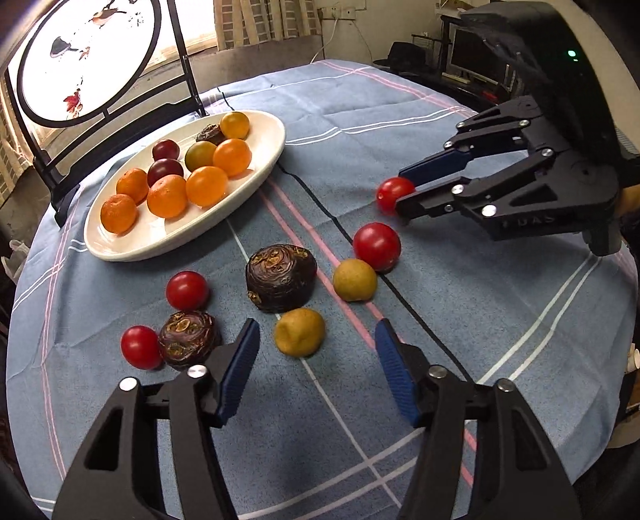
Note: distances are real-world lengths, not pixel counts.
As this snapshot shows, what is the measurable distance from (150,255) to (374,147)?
0.249 metres

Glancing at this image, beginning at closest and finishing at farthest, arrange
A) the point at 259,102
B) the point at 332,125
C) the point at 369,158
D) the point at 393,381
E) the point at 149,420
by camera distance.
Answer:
the point at 149,420, the point at 393,381, the point at 369,158, the point at 332,125, the point at 259,102

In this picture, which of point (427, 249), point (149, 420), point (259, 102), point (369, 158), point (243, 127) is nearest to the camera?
point (149, 420)

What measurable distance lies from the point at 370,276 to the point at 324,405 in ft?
0.249

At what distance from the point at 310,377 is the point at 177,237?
125mm

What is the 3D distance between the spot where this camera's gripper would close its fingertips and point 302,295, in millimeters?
22

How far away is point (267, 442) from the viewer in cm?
10.3

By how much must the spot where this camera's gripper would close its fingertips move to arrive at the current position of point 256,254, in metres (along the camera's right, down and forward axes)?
(-0.038, -0.040, 0.023)

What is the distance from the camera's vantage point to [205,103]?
0.433m

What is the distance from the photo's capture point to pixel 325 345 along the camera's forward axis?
0.441 feet

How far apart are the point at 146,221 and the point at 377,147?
26.2 centimetres

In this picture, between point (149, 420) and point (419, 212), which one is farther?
point (419, 212)

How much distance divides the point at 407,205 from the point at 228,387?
142 mm

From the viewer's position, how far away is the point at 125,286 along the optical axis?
0.545ft

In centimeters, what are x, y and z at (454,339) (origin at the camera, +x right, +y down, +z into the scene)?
(8.3, 4.6, 12.6)

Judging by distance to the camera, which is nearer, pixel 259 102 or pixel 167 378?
pixel 167 378

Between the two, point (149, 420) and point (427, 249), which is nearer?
point (149, 420)

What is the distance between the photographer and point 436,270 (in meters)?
0.155

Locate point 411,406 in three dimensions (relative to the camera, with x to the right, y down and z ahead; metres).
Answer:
(0.030, 0.045, 0.064)

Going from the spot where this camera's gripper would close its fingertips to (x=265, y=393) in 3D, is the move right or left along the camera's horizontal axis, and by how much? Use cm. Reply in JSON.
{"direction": "left", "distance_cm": 2.8}

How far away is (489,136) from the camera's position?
120mm

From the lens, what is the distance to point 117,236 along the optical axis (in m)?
0.196

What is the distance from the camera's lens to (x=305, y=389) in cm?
11.9

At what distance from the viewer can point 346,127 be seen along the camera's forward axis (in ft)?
0.945

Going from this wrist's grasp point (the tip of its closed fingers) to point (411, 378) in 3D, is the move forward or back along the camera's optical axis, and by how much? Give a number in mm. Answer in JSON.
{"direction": "back", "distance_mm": 60}

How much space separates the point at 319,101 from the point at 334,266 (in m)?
0.342

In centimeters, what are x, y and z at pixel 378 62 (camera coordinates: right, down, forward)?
(32.4, -105.7, 94.5)
